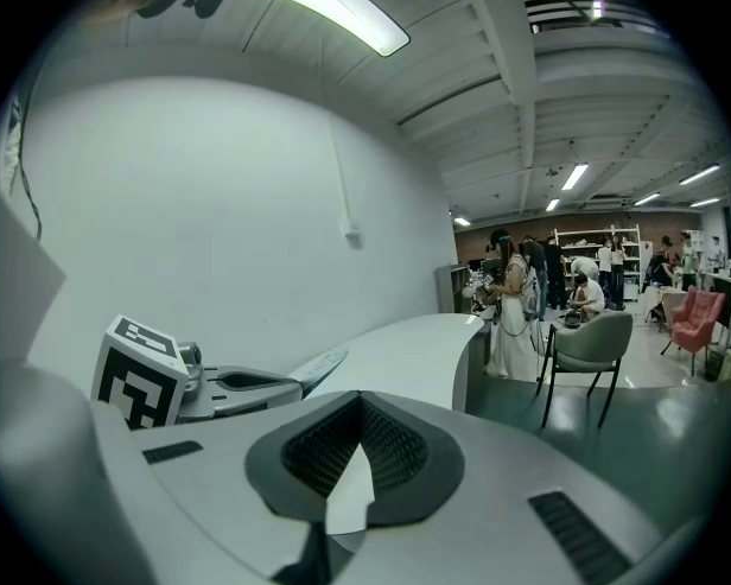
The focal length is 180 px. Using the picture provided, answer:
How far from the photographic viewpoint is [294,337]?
0.69 m

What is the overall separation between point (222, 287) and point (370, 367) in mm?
585

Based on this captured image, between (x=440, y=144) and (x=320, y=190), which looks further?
(x=440, y=144)

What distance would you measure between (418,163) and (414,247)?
1.08 meters

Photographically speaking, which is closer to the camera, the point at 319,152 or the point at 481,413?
the point at 319,152

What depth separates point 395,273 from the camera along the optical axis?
1227 millimetres

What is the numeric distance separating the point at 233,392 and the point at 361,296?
0.86m

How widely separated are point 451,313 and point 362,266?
63.0 centimetres

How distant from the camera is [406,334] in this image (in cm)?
86.9

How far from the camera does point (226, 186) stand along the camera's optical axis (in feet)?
1.68

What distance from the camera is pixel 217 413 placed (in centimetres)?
10.1

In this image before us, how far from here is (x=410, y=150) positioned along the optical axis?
1.59 meters

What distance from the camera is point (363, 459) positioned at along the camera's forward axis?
252mm

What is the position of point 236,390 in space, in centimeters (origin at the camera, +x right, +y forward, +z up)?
(-12.3, 13.5, -9.3)

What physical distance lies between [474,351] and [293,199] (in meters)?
1.88

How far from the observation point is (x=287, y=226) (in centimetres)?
69.5

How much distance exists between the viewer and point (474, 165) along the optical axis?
7.483ft

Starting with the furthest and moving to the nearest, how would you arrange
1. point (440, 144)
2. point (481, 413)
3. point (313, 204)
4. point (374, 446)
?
1. point (440, 144)
2. point (481, 413)
3. point (313, 204)
4. point (374, 446)

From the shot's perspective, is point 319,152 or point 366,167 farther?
point 366,167

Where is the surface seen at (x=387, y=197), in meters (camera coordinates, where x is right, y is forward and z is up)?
(0.159, 1.213, 0.685)

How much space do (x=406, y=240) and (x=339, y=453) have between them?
1415mm

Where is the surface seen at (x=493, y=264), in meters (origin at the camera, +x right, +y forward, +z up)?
(2.706, 3.350, 0.630)

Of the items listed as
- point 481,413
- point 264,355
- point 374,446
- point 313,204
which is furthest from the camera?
point 481,413
